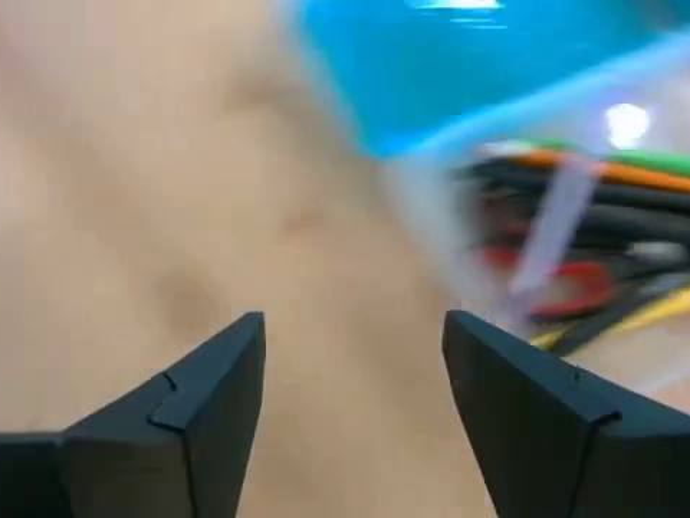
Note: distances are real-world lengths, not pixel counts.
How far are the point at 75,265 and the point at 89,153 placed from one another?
2.35 inches

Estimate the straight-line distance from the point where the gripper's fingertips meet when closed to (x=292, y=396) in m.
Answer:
0.105

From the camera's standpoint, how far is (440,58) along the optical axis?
271mm

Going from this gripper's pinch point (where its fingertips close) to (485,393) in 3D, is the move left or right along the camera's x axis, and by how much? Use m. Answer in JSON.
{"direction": "right", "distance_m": 0.021}

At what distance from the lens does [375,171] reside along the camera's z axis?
243 mm

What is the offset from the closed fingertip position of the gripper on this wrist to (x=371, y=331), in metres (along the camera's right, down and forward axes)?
(0.007, 0.015, 0.106)

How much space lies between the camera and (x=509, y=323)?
0.217 meters

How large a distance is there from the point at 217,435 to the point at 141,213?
18.0 centimetres

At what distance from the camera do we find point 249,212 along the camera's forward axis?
229 mm

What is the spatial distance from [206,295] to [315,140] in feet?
0.323

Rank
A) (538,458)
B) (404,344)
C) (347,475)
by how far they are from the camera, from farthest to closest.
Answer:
(404,344)
(347,475)
(538,458)

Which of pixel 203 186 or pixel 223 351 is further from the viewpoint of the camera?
pixel 203 186

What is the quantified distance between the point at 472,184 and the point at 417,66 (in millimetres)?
84

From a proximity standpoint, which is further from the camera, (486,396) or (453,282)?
(453,282)

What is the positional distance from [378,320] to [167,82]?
0.555 feet

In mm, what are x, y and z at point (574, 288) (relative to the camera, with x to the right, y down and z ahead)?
(105, 14, 220)

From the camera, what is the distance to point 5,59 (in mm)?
242

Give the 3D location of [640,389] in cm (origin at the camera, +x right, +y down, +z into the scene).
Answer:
(13.6, 6.0, 22.0)

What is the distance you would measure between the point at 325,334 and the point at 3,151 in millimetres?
185

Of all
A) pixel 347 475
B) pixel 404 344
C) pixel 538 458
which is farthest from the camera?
pixel 404 344

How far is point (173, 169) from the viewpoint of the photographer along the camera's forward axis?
0.761 ft

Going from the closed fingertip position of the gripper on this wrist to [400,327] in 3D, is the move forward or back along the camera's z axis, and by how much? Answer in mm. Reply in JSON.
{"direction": "forward", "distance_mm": 108}

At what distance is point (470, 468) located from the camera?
201 millimetres

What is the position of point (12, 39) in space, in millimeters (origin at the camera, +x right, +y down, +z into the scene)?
(-184, -121, 247)

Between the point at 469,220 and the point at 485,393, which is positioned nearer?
the point at 485,393

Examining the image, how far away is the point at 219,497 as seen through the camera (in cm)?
7.0

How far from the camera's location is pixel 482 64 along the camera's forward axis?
10.72 inches
